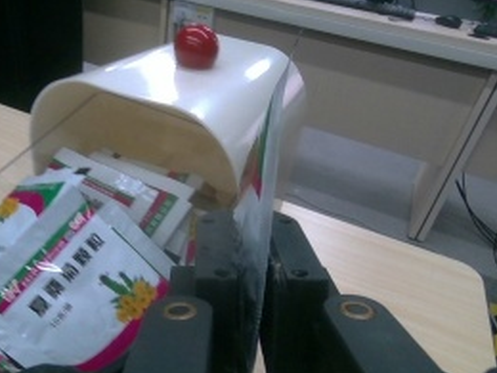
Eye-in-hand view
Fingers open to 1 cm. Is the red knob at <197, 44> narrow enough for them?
no
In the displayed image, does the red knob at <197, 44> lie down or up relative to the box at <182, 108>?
up
